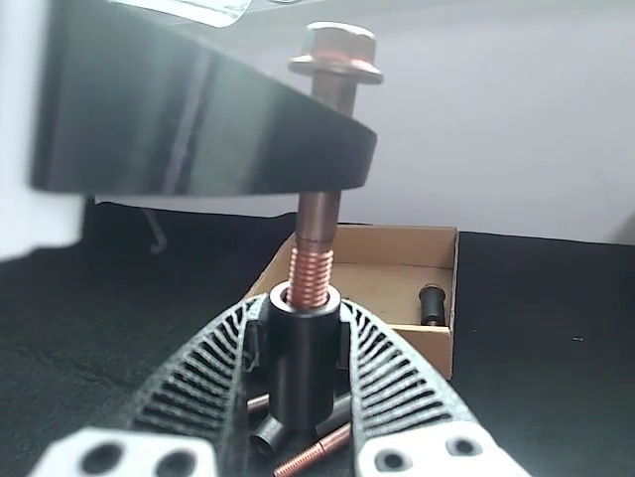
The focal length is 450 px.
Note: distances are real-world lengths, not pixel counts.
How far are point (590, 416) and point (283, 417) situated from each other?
22.3cm

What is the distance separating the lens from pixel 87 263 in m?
0.55

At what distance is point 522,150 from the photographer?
43.3cm

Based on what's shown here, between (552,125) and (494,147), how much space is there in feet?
0.17

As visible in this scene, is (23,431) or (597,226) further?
(597,226)

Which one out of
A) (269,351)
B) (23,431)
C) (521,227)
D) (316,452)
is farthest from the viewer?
(521,227)

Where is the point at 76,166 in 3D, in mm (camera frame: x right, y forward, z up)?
(-33, 63, 9)

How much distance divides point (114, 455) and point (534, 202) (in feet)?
1.49

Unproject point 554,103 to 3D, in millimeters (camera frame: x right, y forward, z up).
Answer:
(215, 406, 114)

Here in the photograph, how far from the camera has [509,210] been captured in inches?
18.18

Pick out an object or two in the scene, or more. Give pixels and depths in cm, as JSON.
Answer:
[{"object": "black sleeve", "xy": [303, 347], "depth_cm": 12.0}]

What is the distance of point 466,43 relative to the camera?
41.4 cm

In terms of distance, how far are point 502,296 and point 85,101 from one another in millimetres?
379

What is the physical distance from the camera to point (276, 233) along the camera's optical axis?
548 mm

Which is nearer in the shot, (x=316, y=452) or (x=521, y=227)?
(x=316, y=452)

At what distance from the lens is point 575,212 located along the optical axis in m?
0.44

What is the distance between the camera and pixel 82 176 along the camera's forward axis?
0.207 ft

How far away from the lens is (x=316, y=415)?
130 mm
